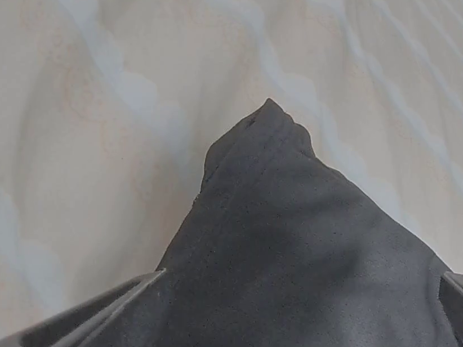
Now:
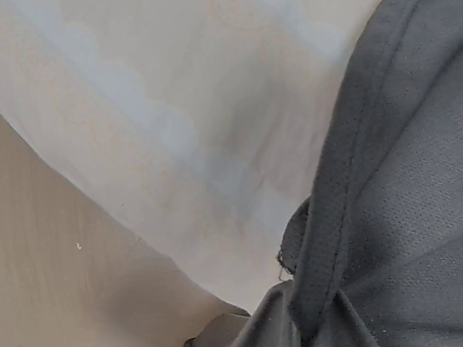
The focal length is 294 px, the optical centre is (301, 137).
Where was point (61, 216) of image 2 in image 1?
out of view
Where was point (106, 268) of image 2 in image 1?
out of view
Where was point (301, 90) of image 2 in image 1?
moved
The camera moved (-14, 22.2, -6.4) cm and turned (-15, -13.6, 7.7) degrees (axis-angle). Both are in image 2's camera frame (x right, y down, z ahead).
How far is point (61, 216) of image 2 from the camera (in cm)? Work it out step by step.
Same point in image 1: out of view, so can't triangulate
Estimated depth ≈ 44.6 cm
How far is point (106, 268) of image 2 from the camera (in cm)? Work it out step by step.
Same point in image 1: out of view, so can't triangulate
Estimated depth ≈ 45.6 cm
